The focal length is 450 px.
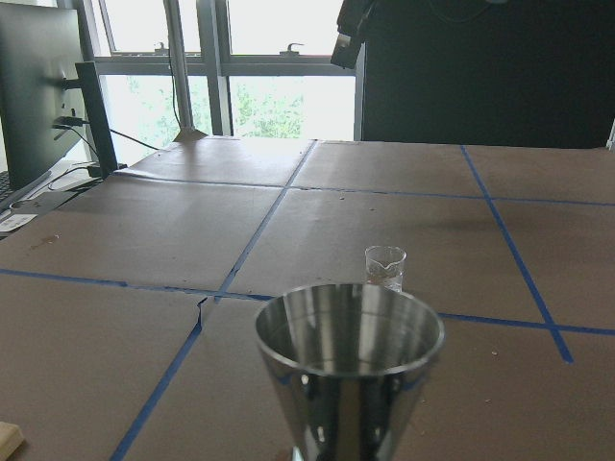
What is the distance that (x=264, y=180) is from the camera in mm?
974

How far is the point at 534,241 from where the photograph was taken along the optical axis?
2.307 feet

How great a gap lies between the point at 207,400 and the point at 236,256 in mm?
277

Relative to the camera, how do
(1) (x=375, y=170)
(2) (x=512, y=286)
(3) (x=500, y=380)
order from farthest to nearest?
(1) (x=375, y=170) > (2) (x=512, y=286) > (3) (x=500, y=380)

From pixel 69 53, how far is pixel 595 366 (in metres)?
1.172

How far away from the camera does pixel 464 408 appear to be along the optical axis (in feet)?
1.332

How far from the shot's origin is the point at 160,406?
410mm

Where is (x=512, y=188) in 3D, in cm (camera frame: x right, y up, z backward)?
(42.0, 9.1, -91.6)

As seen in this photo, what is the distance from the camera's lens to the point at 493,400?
1.358 ft

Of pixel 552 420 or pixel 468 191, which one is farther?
pixel 468 191

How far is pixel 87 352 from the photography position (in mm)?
475

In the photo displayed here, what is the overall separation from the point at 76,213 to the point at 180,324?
421mm

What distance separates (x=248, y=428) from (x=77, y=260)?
412mm

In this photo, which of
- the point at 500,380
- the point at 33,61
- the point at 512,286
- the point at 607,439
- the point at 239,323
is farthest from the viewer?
the point at 33,61

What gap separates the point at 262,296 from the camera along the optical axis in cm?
57.0

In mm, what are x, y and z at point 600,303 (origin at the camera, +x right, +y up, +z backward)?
(362, -87, -552)

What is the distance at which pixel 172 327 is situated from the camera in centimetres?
51.5

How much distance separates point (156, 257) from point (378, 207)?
0.400 m

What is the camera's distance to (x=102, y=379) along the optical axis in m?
0.440

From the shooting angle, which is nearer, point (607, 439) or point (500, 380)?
point (607, 439)

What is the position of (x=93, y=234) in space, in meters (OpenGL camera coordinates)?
(-0.351, -0.003, -0.733)

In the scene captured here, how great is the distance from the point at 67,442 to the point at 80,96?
0.961m
